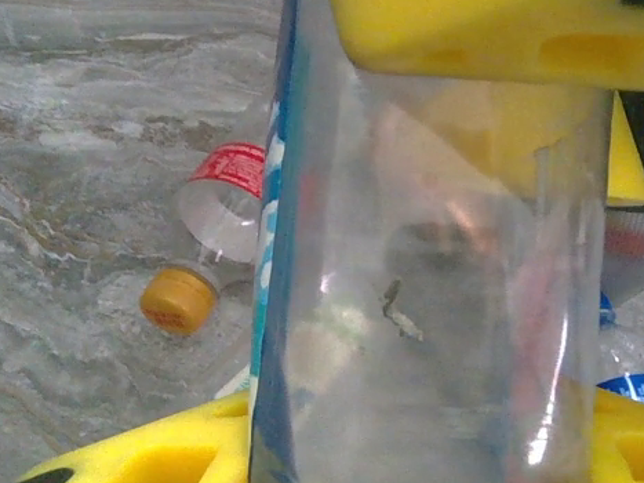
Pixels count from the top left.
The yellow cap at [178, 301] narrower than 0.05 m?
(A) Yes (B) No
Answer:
(A) Yes
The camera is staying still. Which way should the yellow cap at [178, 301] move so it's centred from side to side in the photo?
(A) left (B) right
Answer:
(B) right
